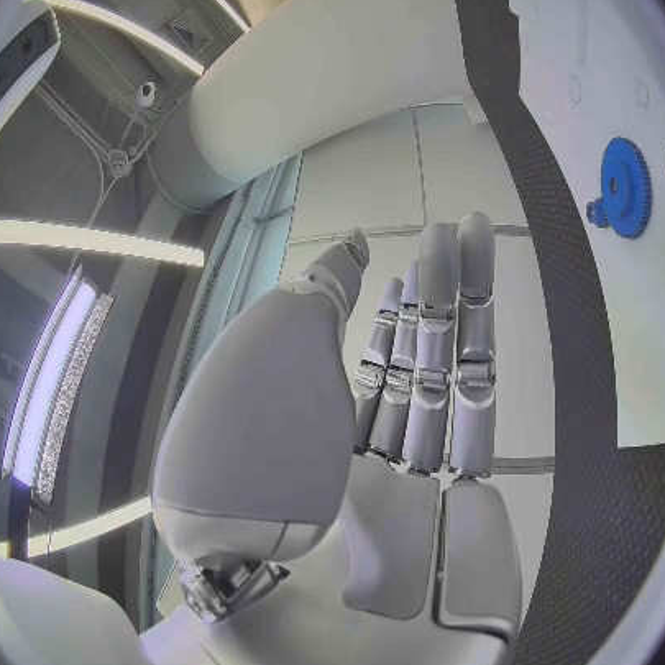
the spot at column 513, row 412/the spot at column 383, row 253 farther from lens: spot at column 383, row 253
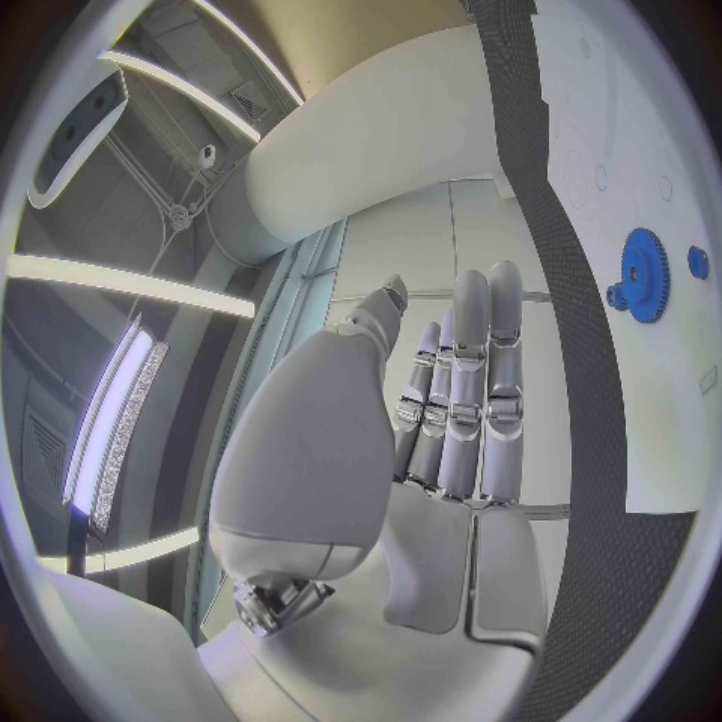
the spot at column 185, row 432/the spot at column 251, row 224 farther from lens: spot at column 251, row 224
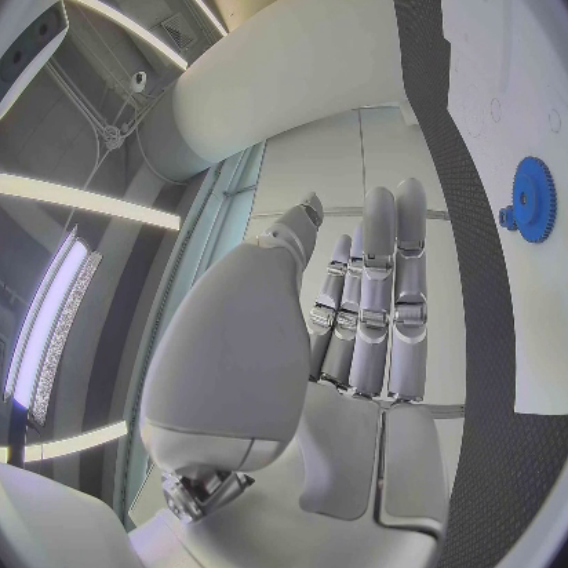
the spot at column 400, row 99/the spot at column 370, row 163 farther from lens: spot at column 370, row 163
